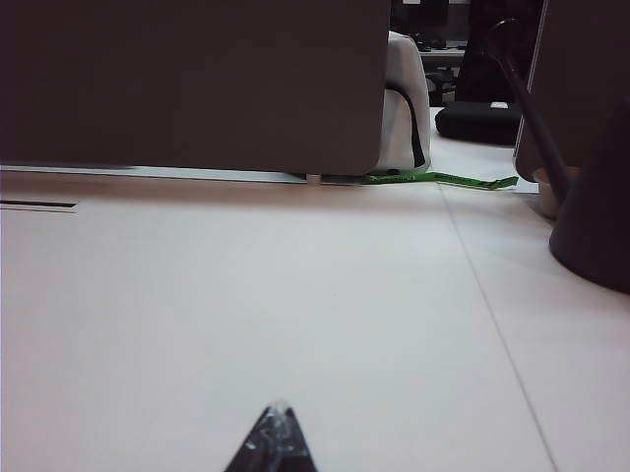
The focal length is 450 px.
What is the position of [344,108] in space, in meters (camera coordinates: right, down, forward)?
(0.034, -0.183, 0.649)

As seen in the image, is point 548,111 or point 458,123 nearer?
point 548,111

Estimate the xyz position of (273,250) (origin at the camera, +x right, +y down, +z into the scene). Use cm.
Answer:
(-5.5, 1.8, 51.4)

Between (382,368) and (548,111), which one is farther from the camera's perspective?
(548,111)

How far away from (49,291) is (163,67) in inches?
14.29

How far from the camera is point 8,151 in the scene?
2.385 ft

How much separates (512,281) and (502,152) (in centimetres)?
52.0

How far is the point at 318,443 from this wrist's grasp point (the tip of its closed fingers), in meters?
0.21

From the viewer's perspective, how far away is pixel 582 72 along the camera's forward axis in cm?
61.3

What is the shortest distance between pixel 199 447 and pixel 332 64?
512 mm

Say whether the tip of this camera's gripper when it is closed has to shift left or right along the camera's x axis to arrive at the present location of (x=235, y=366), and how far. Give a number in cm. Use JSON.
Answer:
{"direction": "left", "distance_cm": 5.6}

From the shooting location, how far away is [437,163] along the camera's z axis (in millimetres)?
833

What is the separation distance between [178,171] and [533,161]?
567 mm

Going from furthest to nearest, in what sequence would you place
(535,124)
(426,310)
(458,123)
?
(458,123) > (535,124) > (426,310)

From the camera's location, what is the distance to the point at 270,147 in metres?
0.69

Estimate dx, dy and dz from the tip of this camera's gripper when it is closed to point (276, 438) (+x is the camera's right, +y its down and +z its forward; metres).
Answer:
(-0.019, 0.092, 0.189)

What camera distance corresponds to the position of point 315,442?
28.2 centimetres

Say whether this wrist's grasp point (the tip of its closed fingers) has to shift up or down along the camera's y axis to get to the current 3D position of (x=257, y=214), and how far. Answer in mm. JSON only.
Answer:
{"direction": "up", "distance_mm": 64}

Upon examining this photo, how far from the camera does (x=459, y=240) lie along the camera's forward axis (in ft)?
1.77

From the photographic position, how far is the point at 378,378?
13.11 inches

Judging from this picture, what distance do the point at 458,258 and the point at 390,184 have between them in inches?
9.80

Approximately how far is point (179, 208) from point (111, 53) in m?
0.24

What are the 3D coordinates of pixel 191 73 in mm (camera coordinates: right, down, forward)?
(-185, -231, 643)

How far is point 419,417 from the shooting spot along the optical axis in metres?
0.30

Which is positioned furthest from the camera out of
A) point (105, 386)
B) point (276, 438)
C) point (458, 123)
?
point (458, 123)

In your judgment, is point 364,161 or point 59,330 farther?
point 364,161

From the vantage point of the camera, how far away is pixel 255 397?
1.034 ft
